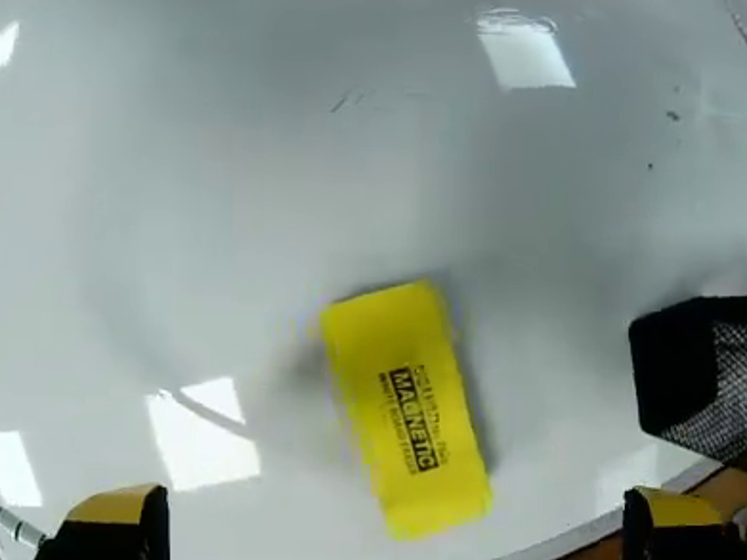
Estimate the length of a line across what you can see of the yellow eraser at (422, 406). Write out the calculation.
True size ≈ 4.6 cm
Opposite edges: (355, 426), (463, 395)
Size in pixels = √((463 − 355)² + (426 − 395)²) = 112 px
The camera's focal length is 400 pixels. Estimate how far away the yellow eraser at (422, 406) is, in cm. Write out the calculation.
Depth = focal length × true size / size in pixels = 400 × 4.6 / 112 = 16.4 cm
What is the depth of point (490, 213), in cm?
18.8
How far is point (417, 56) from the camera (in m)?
0.18
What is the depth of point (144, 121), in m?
0.17
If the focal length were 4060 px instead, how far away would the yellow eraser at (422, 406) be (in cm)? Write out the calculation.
Depth = focal length × true size / size in pixels = 4060 × 4.6 / 112 = 166.8 cm
